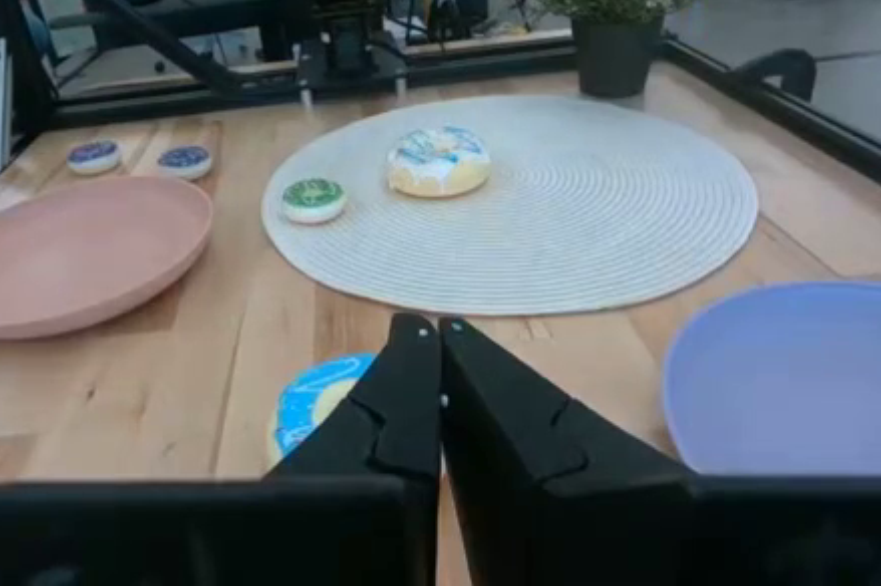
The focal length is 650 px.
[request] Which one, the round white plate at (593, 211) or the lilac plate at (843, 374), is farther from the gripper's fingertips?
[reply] round white plate
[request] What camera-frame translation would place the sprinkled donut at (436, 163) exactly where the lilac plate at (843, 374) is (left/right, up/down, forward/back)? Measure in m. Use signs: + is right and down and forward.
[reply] (+0.169, +0.119, -0.206)
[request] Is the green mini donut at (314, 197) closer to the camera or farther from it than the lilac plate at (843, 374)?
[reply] farther
